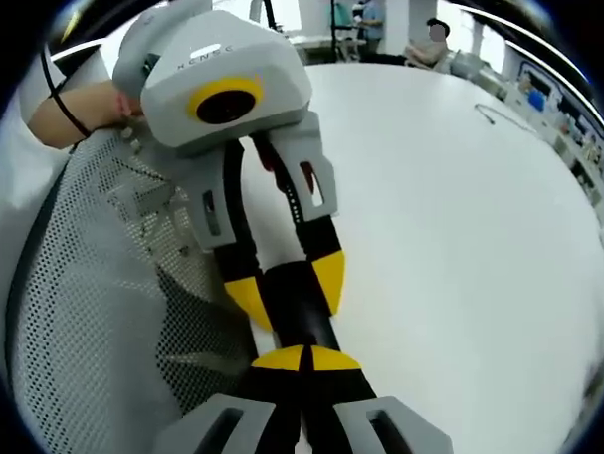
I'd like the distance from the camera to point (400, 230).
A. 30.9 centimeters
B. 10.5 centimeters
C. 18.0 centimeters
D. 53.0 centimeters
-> C. 18.0 centimeters
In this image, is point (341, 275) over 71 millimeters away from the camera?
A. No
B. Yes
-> B. Yes
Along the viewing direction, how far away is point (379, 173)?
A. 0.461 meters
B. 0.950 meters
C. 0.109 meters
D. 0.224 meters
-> D. 0.224 meters
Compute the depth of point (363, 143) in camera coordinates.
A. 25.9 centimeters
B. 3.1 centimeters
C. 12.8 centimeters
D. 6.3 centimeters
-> A. 25.9 centimeters
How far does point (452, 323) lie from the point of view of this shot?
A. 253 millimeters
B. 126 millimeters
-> B. 126 millimeters
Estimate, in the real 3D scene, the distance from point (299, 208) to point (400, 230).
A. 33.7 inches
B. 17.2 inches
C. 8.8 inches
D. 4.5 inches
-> D. 4.5 inches
